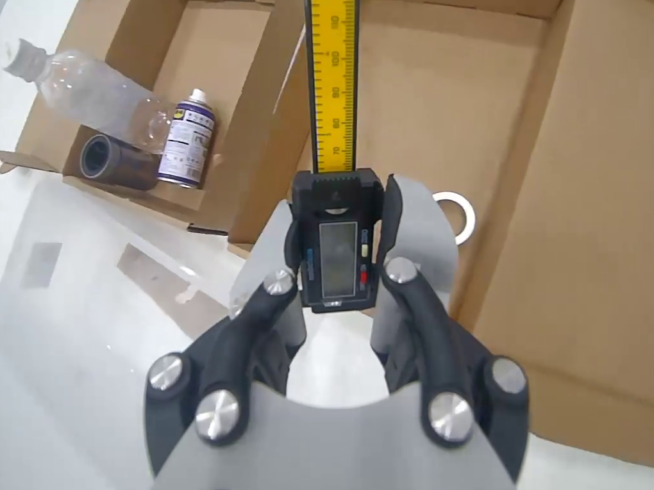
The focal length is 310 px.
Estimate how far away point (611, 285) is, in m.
0.207
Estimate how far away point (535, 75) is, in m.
0.276
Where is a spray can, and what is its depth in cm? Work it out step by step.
Position in the image: (194, 119)
Edge pixels: (177, 184), (202, 91)
Size in pixels = √((202 - 177)² + (184 - 91)²) = 96 px
Real size ≈ 11.3 cm
Depth = focal length × real size / size in pixels = 310 × 11.3 / 96 = 36.5 cm
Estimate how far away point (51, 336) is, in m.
0.408
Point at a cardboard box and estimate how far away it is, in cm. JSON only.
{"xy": [585, 105], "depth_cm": 21.4}
